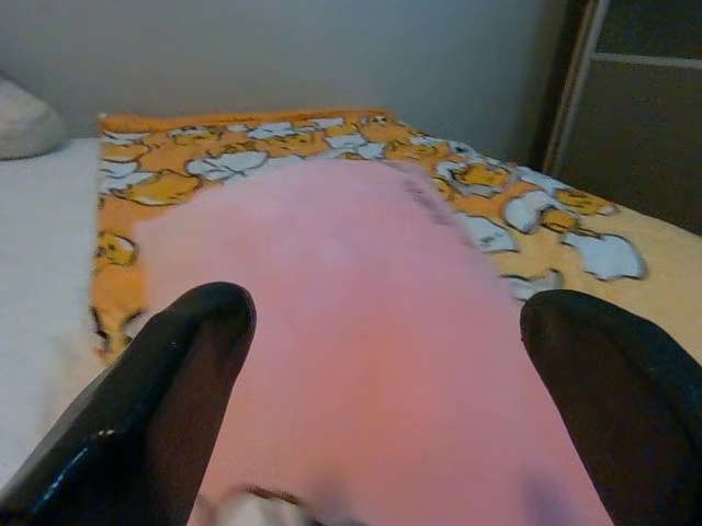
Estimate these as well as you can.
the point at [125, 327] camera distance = 0.425 m
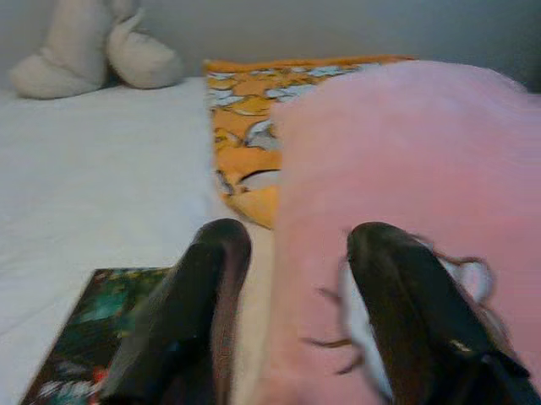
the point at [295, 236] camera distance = 0.225 m
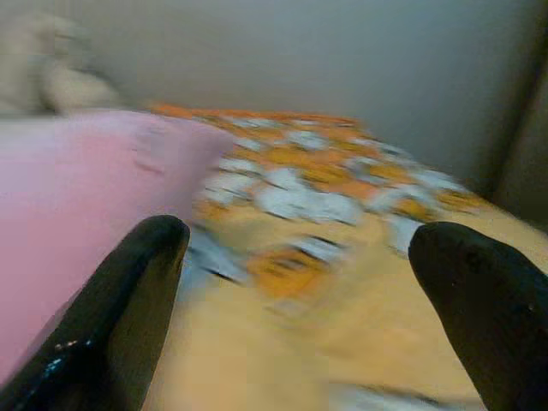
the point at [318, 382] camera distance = 0.244 m
